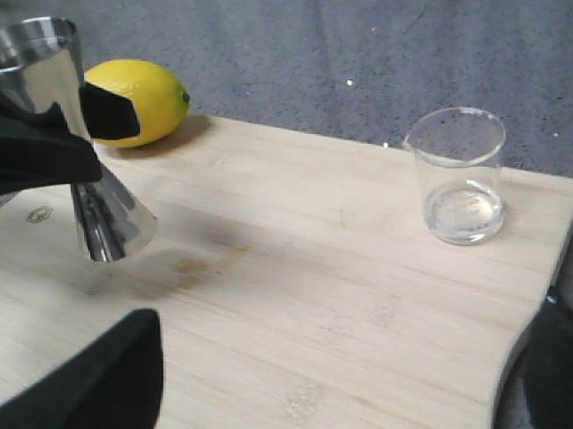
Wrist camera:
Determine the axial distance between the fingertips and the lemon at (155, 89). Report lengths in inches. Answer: 12.8 inches
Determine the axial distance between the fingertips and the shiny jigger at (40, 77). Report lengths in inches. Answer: 5.7 inches
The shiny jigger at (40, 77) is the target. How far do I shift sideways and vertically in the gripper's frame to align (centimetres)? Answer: Left: 12.3 centimetres / up: 2.7 centimetres
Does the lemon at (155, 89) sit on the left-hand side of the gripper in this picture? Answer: Yes
